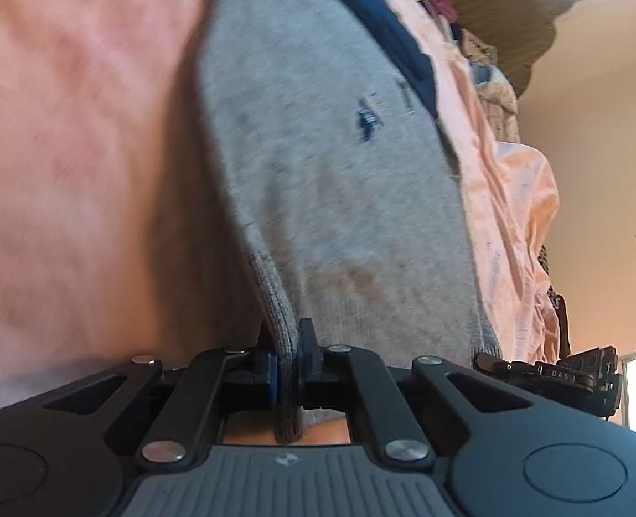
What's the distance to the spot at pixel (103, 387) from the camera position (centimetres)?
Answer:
The depth is 8.0 cm.
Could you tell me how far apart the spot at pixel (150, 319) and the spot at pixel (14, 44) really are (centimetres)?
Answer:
Roughly 10.1 cm.
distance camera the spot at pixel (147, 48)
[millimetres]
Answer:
The spot at pixel (147, 48) sits about 141 mm away.
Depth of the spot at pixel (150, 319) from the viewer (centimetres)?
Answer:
Roughly 12.2 cm.
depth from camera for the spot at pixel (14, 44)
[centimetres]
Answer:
Somewhere near 9.1 cm.
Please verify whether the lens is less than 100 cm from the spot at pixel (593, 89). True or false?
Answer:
False
